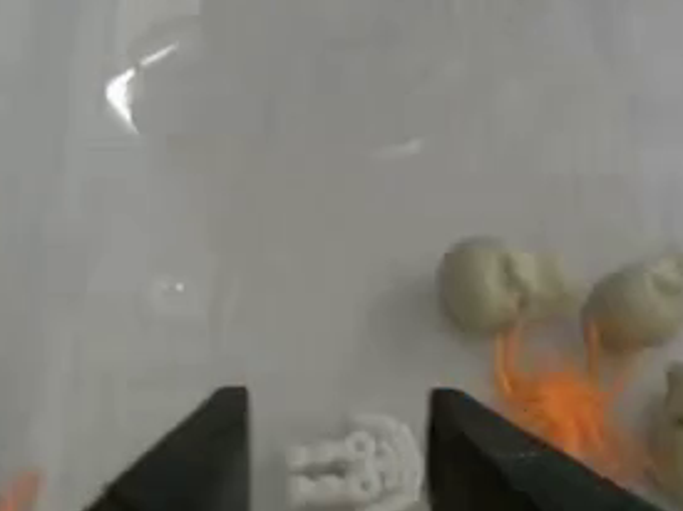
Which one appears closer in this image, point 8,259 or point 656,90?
point 8,259

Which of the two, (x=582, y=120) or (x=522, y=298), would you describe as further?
(x=582, y=120)

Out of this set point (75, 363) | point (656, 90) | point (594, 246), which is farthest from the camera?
point (656, 90)

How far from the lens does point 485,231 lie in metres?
0.16

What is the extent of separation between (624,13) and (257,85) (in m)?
0.09

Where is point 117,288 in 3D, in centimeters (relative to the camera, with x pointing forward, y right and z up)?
(14.5, -4.1, -0.6)

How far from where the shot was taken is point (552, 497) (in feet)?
0.25

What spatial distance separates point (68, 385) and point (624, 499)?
95 mm

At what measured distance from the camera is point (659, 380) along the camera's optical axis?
15.1 centimetres

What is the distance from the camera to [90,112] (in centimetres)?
16.2

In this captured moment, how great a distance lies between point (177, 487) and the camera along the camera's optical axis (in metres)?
0.07

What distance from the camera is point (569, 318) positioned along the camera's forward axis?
0.509ft

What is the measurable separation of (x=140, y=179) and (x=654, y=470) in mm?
109

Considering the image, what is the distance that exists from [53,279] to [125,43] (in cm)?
5.7

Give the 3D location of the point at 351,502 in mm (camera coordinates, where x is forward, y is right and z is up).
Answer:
(134, 1, -41)

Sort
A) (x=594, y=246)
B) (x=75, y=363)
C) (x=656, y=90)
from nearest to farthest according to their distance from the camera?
(x=75, y=363)
(x=594, y=246)
(x=656, y=90)

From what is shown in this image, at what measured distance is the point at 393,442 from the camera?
0.14m

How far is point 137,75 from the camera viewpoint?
16.8 centimetres

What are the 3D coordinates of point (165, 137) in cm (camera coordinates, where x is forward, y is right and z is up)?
(16.2, -3.6, 2.4)

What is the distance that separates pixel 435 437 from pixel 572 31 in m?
0.12

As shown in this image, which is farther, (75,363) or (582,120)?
(582,120)

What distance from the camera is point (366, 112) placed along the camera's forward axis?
0.561ft

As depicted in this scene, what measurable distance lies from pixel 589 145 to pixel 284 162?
0.212 ft
